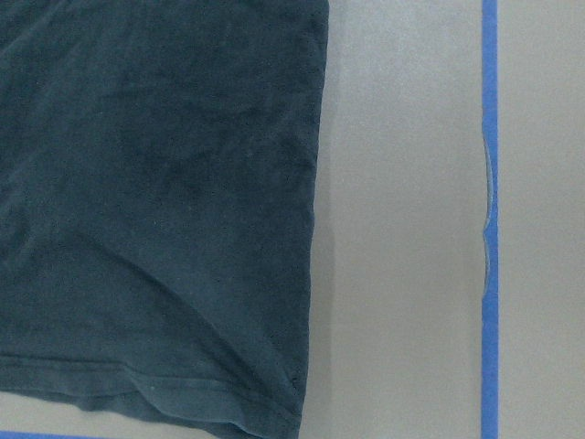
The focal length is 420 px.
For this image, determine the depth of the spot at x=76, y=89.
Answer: About 27.7 cm
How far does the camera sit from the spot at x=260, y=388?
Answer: About 25.1 cm
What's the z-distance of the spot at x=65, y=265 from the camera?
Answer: About 26.6 cm
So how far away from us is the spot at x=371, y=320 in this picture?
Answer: About 25.9 cm
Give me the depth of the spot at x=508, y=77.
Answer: About 27.0 cm
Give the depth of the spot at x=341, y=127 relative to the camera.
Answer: About 27.2 cm
